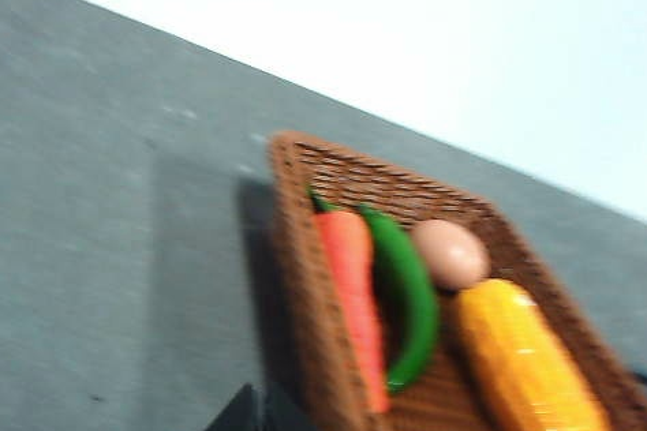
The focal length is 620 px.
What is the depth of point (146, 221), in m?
0.38
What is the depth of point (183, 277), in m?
0.35
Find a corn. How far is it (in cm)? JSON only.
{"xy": [538, 394], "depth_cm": 31.6}
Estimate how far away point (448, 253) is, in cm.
42.4
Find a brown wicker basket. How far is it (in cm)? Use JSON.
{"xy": [361, 375], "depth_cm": 23.9}
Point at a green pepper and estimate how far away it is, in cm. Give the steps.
Position in the image: (408, 293)
Endpoints: (385, 297), (436, 289)
Apparent size = √((436 − 385)² + (297 − 289)²) = 52 px
True size ≈ 3.1 cm
Depth = focal length × true size / apparent size = 620 × 3.1 / 52 = 37.0 cm
